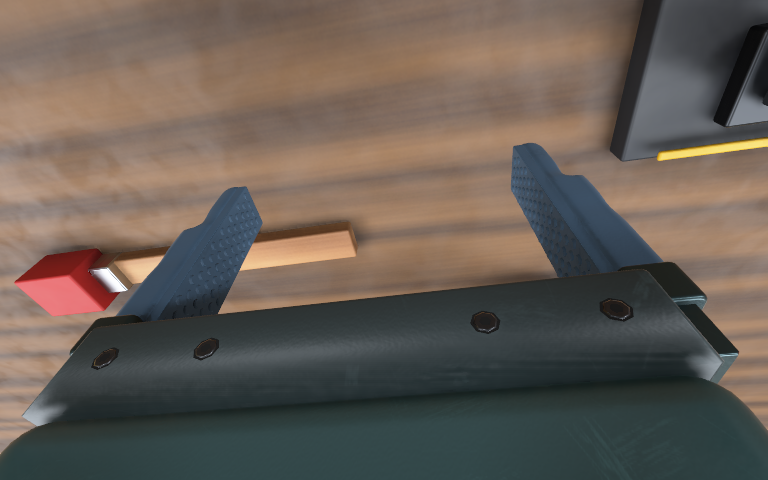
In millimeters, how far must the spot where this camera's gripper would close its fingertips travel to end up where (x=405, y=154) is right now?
106

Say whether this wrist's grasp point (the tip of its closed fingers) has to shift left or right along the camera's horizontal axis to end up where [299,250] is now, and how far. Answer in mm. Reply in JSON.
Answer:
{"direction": "left", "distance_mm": 67}

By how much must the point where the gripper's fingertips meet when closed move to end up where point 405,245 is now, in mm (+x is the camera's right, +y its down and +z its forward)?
(21, 27, 149)

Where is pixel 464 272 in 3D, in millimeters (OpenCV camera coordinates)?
(72, 29, 317)

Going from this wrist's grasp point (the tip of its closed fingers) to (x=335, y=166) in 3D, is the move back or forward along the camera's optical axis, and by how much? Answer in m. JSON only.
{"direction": "forward", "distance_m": 0.105}

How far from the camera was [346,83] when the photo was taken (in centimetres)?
22.1

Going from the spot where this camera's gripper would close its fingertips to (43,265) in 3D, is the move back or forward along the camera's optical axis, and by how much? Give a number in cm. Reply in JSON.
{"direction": "forward", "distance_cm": 15.5}

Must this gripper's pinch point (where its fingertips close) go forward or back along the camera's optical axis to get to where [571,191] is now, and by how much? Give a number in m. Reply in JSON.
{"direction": "back", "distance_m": 0.045}

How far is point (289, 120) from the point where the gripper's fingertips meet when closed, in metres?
0.120

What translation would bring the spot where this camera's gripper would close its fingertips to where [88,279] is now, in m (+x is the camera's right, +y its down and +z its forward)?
(-0.250, 0.056, 0.151)

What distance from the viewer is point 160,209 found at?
0.938ft

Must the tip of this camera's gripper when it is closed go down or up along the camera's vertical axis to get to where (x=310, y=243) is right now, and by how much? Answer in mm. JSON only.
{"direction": "down", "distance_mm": 25}

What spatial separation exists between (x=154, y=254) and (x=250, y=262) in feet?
0.273

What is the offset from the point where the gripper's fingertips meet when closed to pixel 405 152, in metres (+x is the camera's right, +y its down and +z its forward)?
(0.018, -0.039, 0.097)

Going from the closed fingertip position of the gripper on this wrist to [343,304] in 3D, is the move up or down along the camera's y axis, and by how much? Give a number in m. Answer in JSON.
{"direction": "down", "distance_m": 0.035}

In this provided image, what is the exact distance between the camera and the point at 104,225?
0.979 feet

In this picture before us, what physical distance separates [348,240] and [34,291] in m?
0.272

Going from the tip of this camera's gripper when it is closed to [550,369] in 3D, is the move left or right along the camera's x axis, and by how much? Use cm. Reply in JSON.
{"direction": "right", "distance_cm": 2.7}

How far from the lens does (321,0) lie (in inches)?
7.65
